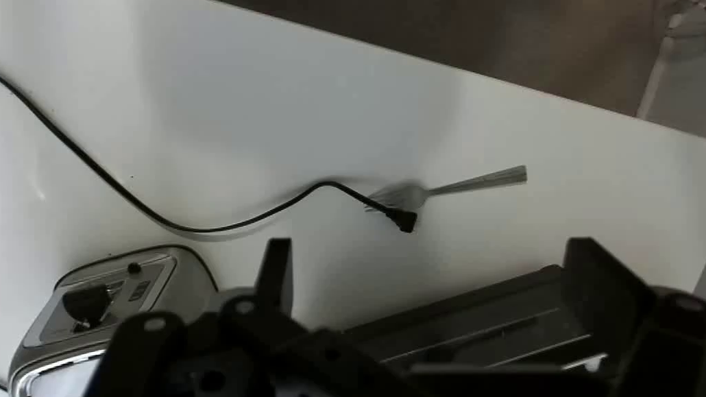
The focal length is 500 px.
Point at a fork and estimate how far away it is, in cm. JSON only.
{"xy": [404, 196], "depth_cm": 60.3}
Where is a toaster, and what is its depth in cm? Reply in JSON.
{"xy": [155, 278], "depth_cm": 50.1}
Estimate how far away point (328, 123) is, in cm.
57.5
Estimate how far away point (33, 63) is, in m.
0.524
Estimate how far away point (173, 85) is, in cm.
54.5
